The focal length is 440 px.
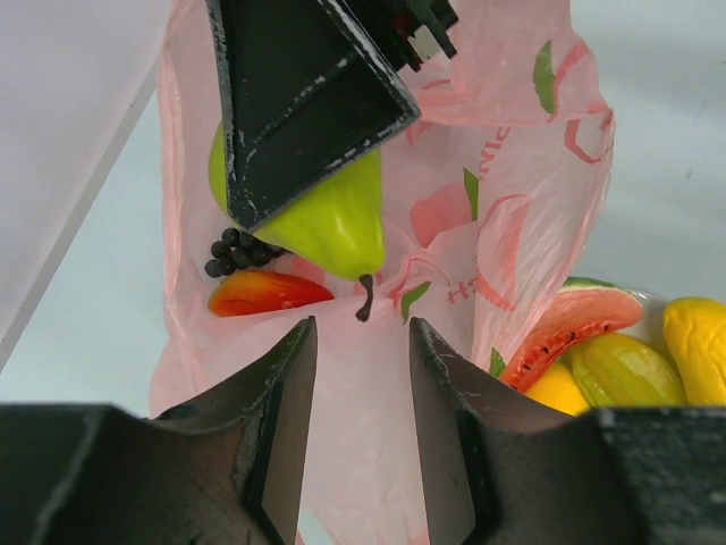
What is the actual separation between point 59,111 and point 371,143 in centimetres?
44.9

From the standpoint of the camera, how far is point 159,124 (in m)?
0.49

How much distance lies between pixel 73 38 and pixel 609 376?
0.55 metres

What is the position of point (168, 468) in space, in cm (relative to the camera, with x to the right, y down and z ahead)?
(-2.1, 2.1, 4.5)

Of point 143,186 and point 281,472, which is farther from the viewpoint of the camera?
point 143,186

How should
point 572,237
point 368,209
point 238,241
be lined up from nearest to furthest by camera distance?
point 368,209
point 572,237
point 238,241

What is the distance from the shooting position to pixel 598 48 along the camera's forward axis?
391 mm

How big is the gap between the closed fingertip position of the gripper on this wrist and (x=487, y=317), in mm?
128

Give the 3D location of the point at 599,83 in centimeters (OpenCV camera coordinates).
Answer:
(20.4, -16.7, 38.5)

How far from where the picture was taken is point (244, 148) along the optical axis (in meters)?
0.14

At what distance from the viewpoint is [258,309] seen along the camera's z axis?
1.229 feet

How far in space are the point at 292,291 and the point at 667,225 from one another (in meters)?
0.31

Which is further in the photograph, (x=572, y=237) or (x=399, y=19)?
(x=572, y=237)

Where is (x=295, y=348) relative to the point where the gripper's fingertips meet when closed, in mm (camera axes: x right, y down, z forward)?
(-17, 2, -38)

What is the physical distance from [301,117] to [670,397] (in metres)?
0.30

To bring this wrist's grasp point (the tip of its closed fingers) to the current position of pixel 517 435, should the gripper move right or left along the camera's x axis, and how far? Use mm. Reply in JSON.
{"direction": "right", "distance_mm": 17}

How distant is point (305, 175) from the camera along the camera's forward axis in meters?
0.14

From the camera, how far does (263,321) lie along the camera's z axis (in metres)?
0.36

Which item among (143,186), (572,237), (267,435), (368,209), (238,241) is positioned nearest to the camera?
(267,435)

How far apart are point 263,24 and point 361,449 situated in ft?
1.10

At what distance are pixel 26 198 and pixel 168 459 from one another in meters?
0.52

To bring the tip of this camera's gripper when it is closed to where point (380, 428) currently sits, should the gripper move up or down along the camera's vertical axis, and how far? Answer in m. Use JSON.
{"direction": "down", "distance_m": 0.116}

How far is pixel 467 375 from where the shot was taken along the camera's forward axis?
94 mm

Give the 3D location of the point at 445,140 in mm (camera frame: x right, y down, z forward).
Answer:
(70, -121, 402)

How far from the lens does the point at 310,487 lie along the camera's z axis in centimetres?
37.3

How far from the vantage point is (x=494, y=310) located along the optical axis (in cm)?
25.4

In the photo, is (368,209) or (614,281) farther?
(614,281)
